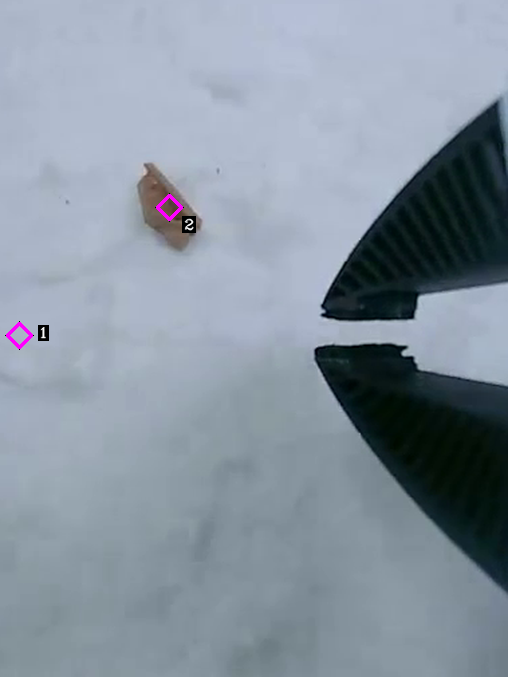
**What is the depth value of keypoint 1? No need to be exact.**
17 cm or so.

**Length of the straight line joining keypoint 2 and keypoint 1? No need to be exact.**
approx 6 cm

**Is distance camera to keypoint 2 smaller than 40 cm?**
Yes

